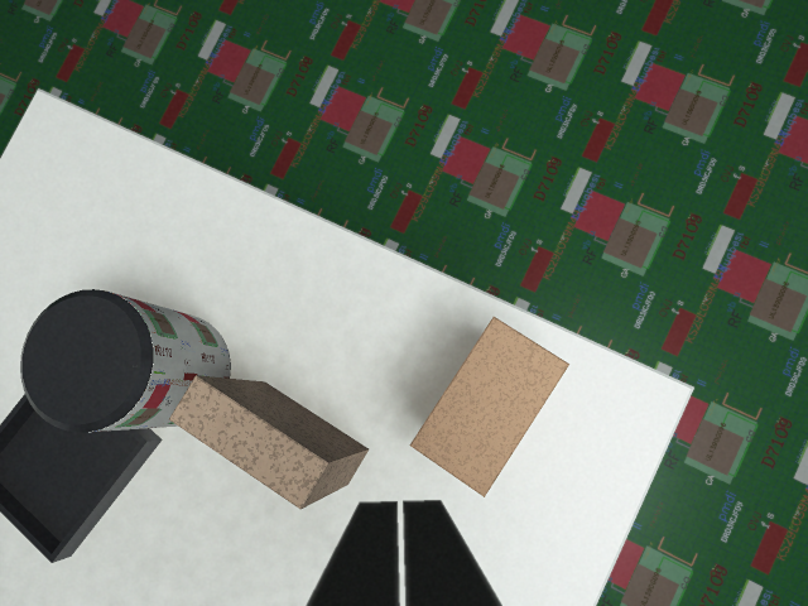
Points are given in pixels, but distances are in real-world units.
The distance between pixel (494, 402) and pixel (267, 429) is 11 centimeters.
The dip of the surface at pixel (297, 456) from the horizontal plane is 0 degrees.
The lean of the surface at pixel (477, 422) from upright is 90 degrees.
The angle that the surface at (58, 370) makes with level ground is 0 degrees.
